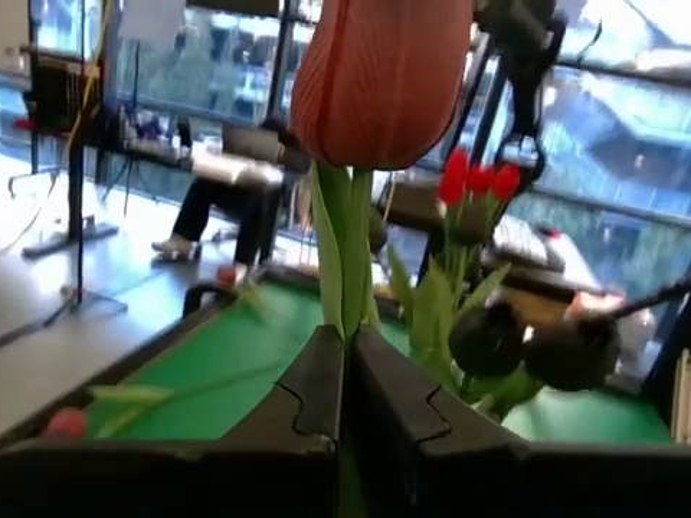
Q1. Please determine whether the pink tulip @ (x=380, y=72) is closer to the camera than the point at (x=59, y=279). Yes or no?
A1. yes

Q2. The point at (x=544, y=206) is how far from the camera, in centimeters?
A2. around 341.9cm

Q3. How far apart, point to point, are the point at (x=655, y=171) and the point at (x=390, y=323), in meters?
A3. around 3.133m

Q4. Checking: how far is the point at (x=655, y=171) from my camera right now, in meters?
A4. around 3.210m

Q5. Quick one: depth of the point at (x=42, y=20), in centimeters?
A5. around 315.5cm

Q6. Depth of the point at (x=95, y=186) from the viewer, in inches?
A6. around 145.4in

